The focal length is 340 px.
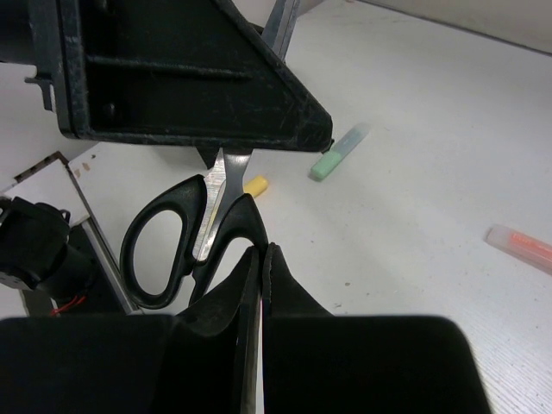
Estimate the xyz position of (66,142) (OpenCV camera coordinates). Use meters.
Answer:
(-0.413, -0.131, 0.661)

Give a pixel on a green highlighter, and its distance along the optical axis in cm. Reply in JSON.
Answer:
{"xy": [339, 155], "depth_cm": 48.3}

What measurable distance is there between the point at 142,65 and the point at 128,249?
0.078m

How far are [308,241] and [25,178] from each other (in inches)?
22.13

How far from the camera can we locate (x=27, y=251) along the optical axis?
1.169ft

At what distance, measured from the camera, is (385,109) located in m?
0.533

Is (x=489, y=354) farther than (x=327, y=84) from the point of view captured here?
No

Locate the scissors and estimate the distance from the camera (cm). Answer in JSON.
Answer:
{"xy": [164, 246], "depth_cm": 47.6}

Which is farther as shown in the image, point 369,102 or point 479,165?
point 369,102

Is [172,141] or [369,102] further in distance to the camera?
[369,102]

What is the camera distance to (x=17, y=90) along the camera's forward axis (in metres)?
0.569

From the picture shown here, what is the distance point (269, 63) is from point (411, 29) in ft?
2.174

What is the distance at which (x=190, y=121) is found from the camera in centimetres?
11.7

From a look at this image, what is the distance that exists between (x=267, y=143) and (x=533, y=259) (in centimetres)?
36.1

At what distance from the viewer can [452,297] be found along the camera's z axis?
1.154 feet

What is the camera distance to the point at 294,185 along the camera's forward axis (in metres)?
0.486

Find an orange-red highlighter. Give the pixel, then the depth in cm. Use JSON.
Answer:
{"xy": [521, 246], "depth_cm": 35.5}

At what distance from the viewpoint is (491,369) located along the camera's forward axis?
30.9 cm

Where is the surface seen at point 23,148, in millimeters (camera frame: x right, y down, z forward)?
(-469, -112, 622)

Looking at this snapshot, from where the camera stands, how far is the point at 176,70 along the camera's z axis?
0.110 m
